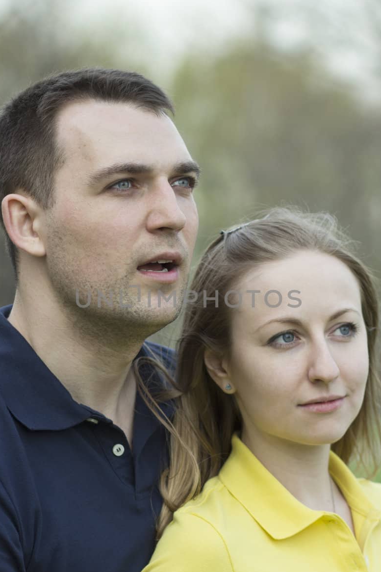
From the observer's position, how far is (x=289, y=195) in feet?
81.7

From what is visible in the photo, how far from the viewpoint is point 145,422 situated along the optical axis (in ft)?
8.73

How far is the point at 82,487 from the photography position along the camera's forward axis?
2329mm

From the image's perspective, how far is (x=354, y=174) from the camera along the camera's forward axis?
25858 mm

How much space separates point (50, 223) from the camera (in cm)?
259

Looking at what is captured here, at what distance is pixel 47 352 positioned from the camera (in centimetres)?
258

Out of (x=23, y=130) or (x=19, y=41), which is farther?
(x=19, y=41)

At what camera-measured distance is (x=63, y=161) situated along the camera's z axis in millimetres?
2579

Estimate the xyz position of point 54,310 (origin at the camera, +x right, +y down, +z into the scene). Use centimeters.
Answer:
(-40, 7, 260)

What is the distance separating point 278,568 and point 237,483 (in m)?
0.29

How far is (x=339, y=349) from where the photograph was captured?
2.39 metres

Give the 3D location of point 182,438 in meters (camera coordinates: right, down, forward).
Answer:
(-0.02, 0.45, 2.61)

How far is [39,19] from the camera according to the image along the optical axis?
18.3 m

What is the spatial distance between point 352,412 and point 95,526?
0.75 m

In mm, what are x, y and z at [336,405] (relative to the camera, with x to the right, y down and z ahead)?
(389, 318, 2363)

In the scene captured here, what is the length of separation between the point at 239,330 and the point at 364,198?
2405 centimetres

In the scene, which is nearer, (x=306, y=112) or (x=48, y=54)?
(x=48, y=54)

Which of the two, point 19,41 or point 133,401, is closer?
point 133,401

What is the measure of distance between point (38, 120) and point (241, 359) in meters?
0.97

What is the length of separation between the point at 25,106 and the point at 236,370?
3.50 feet

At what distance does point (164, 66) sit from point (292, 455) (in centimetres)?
2165

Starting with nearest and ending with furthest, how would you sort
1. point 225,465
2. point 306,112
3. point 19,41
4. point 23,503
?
1. point 23,503
2. point 225,465
3. point 19,41
4. point 306,112

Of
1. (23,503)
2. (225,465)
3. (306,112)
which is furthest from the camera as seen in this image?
(306,112)
